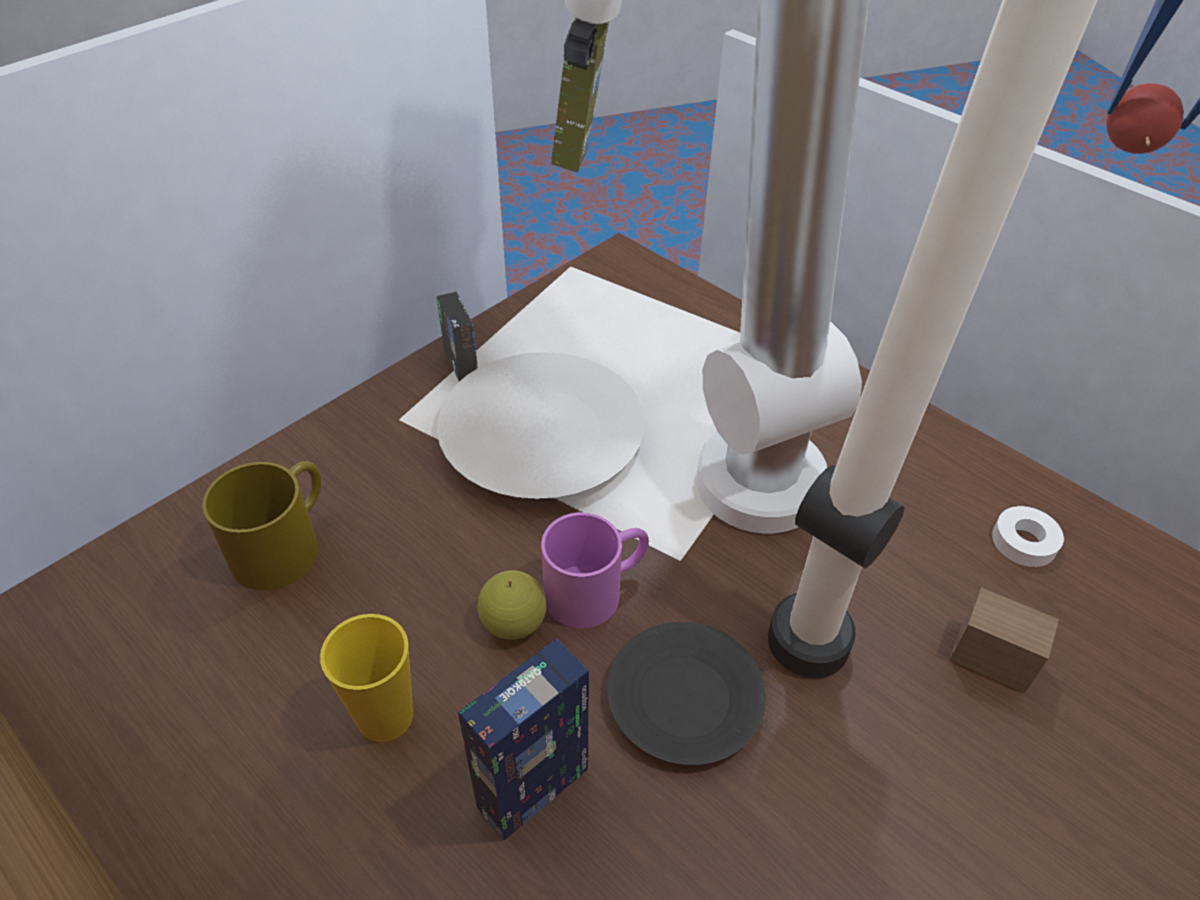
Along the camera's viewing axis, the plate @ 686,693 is 34.0 inches out.
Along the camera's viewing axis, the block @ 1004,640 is 33.1 inches out.
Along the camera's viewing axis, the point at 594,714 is 33.6 inches out.
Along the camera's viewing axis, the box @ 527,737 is 27.0 inches out.
